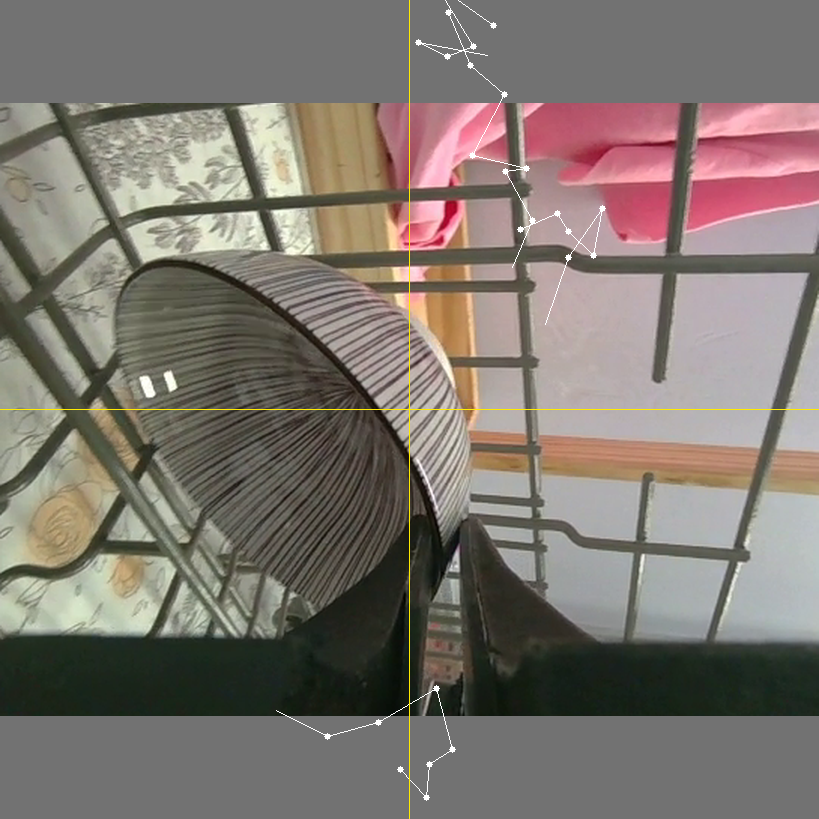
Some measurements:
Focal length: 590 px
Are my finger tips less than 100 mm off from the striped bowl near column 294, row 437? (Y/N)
Y.
